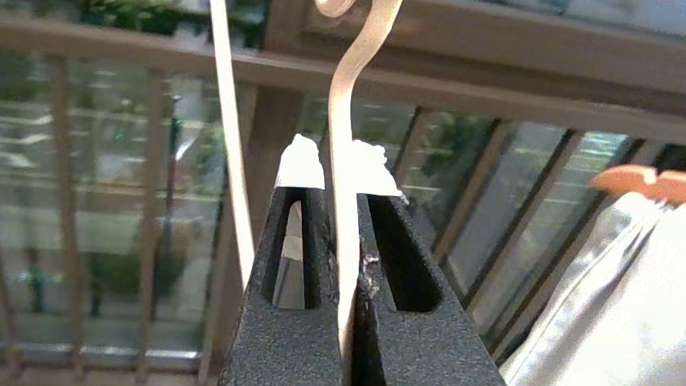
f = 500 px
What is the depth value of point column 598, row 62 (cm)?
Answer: 69.7 cm.
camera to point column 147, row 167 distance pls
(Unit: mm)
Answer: 723 mm.
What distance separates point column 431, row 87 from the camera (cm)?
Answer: 66.4 cm.
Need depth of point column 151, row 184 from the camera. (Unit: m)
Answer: 0.747 m.
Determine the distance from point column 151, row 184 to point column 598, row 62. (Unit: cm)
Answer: 66.2 cm.
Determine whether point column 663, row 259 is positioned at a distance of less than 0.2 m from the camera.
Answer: No.
